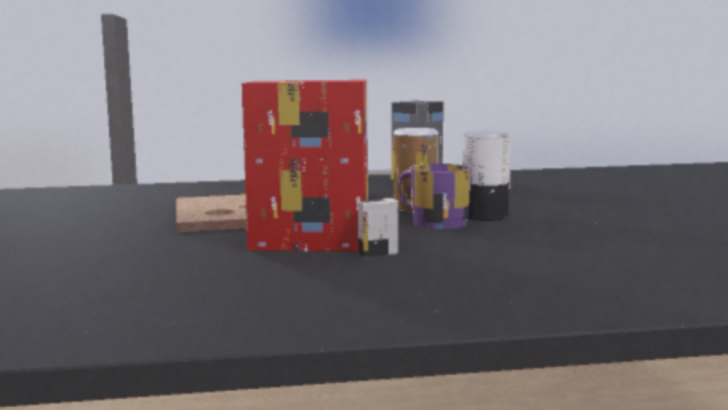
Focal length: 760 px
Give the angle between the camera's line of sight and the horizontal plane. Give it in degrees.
11 degrees.

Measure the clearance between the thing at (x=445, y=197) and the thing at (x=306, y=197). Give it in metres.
0.094 metres.

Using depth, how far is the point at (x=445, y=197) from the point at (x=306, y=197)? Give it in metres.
0.210 metres.

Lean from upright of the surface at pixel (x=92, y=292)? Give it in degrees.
90 degrees.

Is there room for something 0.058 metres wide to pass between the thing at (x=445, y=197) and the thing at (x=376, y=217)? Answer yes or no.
Yes.

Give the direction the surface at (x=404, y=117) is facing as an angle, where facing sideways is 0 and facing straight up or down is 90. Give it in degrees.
0 degrees.

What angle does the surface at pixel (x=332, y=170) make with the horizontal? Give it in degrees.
90 degrees.

